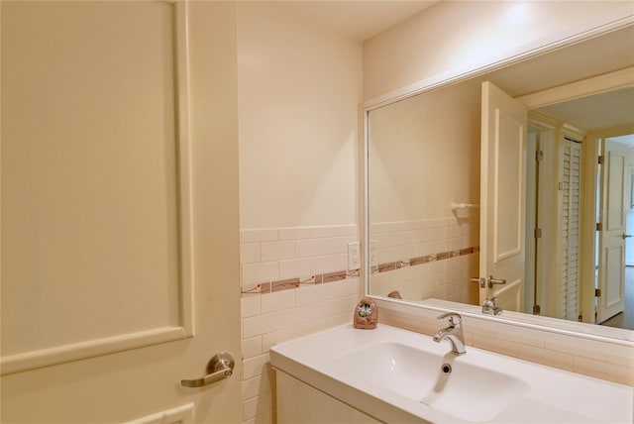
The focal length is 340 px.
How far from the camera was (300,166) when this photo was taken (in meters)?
1.44

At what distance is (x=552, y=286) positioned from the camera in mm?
1151

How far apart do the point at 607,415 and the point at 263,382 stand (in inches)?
41.5

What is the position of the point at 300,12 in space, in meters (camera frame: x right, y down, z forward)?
(-0.07, -0.84, 1.42)

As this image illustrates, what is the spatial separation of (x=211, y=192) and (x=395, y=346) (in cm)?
96

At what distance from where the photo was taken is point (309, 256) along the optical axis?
1.45 meters

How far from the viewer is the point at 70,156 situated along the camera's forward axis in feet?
2.27

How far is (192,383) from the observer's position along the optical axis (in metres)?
0.81

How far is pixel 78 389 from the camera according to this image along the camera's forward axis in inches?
27.6

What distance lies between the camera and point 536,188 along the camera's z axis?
1.20 meters

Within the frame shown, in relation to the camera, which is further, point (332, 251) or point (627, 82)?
point (332, 251)

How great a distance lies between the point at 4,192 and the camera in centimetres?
63

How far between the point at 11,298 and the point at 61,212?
18cm

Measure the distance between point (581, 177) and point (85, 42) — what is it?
1.40 m

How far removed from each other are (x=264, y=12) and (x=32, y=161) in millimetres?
1018

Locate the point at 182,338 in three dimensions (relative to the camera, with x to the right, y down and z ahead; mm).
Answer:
(-320, 301, 808)

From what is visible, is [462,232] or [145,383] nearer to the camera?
[145,383]

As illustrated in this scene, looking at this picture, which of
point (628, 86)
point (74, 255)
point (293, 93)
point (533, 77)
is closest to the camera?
point (74, 255)

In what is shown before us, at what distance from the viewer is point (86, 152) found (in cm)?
71

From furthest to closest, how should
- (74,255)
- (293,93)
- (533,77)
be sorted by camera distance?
(293,93) → (533,77) → (74,255)

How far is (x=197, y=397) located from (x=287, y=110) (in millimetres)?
1058

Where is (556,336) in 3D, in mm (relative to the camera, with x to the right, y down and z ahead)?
(759, 394, 1074)
